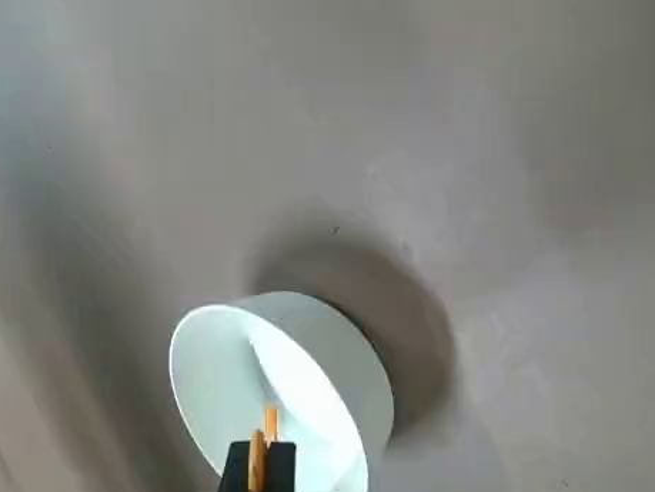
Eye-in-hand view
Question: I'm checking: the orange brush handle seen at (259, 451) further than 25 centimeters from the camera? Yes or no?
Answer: No

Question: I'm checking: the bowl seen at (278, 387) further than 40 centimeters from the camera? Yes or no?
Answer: No

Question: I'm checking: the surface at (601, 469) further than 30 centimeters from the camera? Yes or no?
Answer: No

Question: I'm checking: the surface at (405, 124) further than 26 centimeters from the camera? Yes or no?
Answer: No

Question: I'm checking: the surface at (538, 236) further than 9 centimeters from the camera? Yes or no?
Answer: Yes

